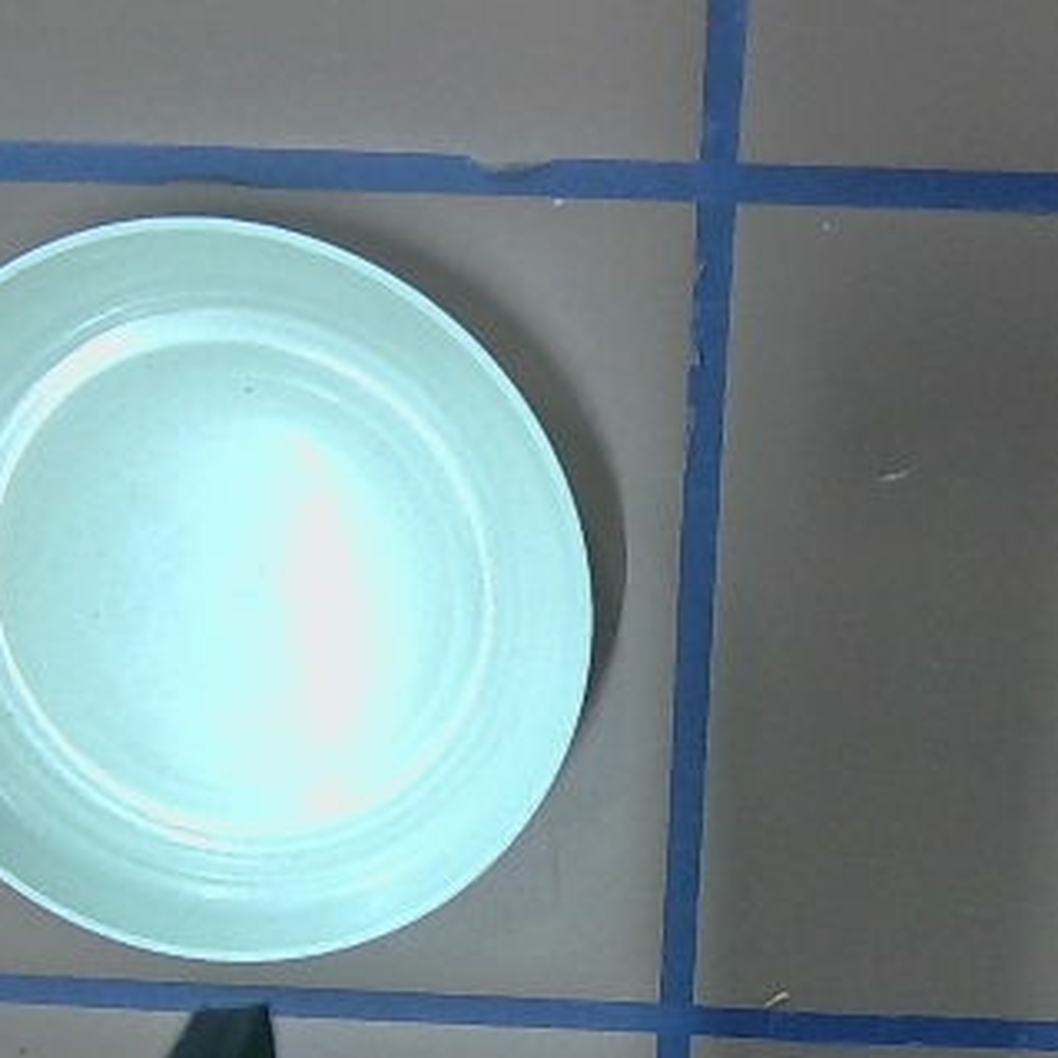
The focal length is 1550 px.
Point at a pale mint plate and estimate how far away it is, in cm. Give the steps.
Pixel: (217, 578)
Edge pixels: (217, 220), (217, 956)
Size in pixels = 956 − 220 = 736 px
Actual size ≈ 19.5 cm
Distance from the camera = focal length × actual size / size in pixels = 1550 × 19.5 / 736 = 41.1 cm
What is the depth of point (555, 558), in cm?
40.1
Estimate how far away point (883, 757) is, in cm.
43.1
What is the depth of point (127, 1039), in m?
0.463
